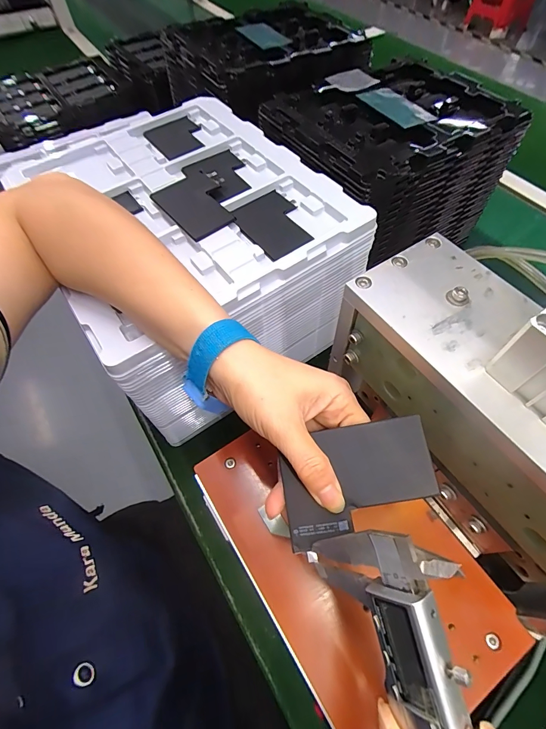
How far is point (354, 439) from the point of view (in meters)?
0.215

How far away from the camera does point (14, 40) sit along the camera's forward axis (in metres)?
1.117

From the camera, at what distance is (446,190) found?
445 millimetres

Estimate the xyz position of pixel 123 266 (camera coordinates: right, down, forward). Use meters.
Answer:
(-0.105, -0.068, 0.247)

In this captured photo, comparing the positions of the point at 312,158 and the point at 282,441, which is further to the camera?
the point at 312,158

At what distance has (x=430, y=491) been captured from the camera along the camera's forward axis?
201mm

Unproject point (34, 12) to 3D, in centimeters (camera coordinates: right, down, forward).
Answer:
(-71.8, -106.1, 106.8)

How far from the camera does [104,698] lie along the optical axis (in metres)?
0.208

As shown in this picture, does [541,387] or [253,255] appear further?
[253,255]

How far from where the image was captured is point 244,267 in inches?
12.52

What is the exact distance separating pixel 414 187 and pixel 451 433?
31.0 centimetres

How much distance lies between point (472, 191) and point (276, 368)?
0.454m

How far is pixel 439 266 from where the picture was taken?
0.221 m

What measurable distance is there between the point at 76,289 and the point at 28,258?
0.130ft

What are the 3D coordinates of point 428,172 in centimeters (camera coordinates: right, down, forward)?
(17.3, -21.4, 39.5)

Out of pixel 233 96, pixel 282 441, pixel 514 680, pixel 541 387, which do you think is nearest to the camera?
pixel 541 387

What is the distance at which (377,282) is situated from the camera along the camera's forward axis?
217 mm

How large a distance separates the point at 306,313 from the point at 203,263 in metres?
0.121

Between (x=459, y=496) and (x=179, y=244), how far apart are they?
0.320m

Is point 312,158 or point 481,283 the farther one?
point 312,158

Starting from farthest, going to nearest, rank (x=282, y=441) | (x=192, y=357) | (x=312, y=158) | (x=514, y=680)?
(x=312, y=158) > (x=514, y=680) > (x=192, y=357) > (x=282, y=441)

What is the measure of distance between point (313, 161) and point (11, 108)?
2.456 feet

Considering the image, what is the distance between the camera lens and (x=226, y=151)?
0.418 metres
